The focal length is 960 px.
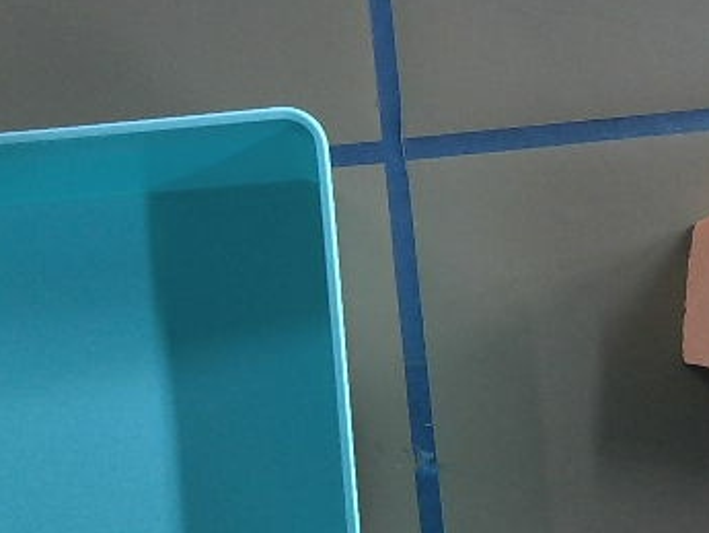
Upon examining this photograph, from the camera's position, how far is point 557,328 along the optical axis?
41.0 centimetres

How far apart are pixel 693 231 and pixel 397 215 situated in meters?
0.128

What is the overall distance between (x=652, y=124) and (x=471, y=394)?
0.468 feet

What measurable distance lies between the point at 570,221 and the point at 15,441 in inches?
10.09

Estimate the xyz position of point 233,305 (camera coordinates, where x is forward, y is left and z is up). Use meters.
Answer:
(0.420, 0.052, -0.017)

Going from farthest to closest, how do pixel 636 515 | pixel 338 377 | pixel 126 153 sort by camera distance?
pixel 636 515
pixel 126 153
pixel 338 377

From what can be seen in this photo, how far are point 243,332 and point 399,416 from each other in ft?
0.251

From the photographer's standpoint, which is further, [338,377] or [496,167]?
[496,167]

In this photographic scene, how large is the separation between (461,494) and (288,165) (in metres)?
0.158

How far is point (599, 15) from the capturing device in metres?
0.414

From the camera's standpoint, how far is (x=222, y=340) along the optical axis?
42.0cm

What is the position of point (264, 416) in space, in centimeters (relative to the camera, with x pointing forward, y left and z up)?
(41.7, 3.8, -6.4)

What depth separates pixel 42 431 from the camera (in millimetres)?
424

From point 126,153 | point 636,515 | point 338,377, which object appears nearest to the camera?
point 338,377

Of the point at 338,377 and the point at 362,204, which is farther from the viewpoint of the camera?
the point at 362,204

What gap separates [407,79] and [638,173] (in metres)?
0.109

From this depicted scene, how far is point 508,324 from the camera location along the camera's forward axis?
412mm

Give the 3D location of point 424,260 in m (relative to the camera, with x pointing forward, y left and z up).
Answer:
(0.416, -0.031, 0.003)

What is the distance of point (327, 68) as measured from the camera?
42.2 cm

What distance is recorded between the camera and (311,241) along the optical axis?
41.8 cm

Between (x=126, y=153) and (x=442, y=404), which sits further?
(x=442, y=404)

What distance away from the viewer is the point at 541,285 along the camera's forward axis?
41.1 centimetres

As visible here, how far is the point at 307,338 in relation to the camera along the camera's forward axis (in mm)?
417
